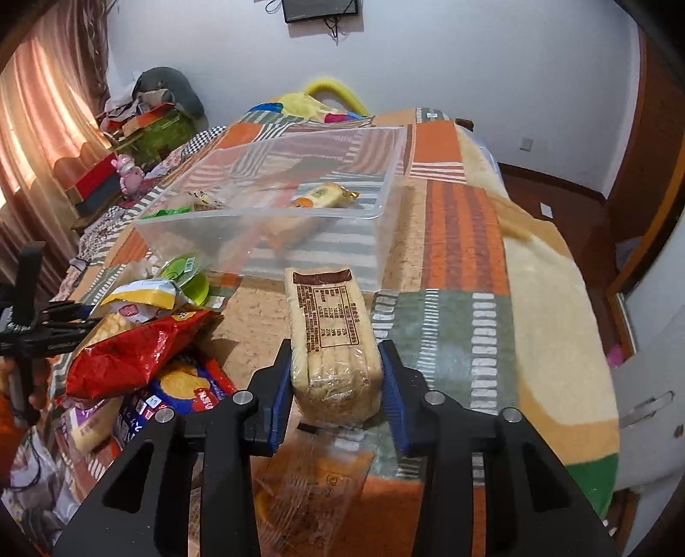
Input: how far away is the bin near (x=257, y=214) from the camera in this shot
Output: around 158 millimetres
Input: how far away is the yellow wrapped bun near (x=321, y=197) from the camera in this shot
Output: around 242 millimetres
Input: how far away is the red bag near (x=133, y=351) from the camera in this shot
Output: around 110 millimetres
